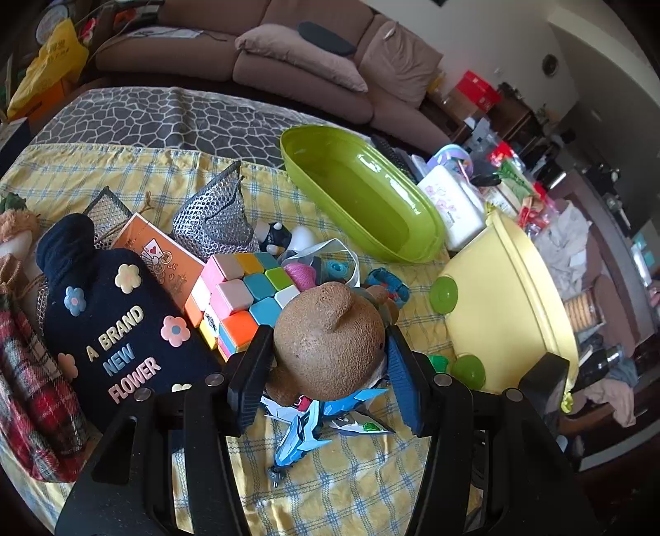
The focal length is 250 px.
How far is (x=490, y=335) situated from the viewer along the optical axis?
249mm

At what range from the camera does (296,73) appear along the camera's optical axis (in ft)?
2.419

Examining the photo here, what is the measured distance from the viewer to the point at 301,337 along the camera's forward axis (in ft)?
0.320

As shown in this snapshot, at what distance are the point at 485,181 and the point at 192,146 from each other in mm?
713

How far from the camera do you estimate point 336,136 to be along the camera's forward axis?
0.407 m

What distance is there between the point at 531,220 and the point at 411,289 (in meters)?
0.472

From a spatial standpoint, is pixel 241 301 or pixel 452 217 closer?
pixel 241 301

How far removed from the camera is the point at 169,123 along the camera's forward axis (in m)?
0.285

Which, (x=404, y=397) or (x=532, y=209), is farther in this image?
(x=532, y=209)

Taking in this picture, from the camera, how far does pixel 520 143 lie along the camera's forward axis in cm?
186.6

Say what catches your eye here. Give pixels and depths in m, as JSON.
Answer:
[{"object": "brown plush toy", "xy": [330, 334], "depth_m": 0.097}]

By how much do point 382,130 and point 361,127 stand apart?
12.0 cm

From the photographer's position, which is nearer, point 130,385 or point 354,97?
point 130,385

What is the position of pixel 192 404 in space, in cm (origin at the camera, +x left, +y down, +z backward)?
(4.1, 4.2, -6.1)

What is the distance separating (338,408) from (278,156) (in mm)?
352

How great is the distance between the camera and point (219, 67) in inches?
25.53

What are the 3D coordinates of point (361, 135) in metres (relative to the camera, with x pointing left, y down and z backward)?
(-0.086, -0.330, -0.582)

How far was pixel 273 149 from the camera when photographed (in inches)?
14.69
